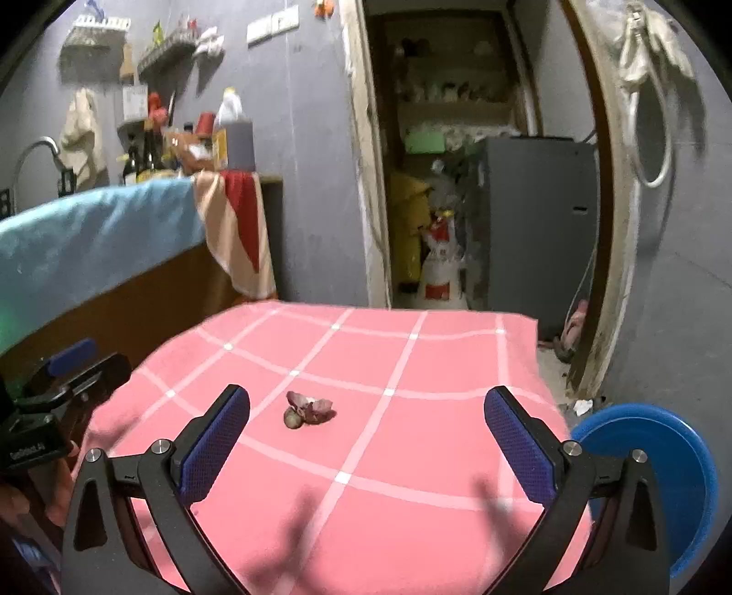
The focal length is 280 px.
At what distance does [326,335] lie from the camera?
36.1 cm

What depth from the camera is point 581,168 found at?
0.735 metres

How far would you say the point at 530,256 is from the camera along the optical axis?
91.7 centimetres

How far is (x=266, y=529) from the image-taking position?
0.125 m

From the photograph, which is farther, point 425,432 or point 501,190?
point 501,190

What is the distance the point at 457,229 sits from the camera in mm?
1480

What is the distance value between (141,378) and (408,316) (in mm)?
363

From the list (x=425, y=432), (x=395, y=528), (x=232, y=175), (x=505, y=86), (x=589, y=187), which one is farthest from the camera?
(x=505, y=86)

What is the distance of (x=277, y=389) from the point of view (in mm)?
265

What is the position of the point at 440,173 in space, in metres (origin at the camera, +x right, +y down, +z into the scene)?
(0.442, -0.756, 1.446)

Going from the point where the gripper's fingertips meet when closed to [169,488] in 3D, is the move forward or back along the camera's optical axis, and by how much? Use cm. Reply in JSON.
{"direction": "back", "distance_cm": 8.3}

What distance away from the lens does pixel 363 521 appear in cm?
13.1

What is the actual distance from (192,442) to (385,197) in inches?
27.80

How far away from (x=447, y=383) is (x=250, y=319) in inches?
11.38

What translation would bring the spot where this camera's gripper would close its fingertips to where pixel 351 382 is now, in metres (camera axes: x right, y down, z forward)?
(-0.013, 0.040, 0.141)

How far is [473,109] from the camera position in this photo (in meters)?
1.430

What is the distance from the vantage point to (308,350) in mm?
332

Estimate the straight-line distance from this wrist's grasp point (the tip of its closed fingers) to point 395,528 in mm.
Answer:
95

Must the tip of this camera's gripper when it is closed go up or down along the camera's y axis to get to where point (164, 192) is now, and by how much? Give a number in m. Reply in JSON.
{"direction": "up", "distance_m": 0.210}

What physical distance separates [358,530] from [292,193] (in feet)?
2.371

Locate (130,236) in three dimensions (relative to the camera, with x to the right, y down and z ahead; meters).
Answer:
(-0.319, -0.094, 0.278)

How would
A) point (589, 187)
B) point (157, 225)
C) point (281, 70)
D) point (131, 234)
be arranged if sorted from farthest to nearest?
point (589, 187)
point (281, 70)
point (157, 225)
point (131, 234)

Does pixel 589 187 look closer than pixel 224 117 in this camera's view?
No

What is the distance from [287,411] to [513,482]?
0.181 metres

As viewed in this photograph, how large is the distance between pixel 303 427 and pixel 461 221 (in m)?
1.493

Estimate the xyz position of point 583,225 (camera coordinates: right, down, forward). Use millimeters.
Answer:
(859, -310, 818)
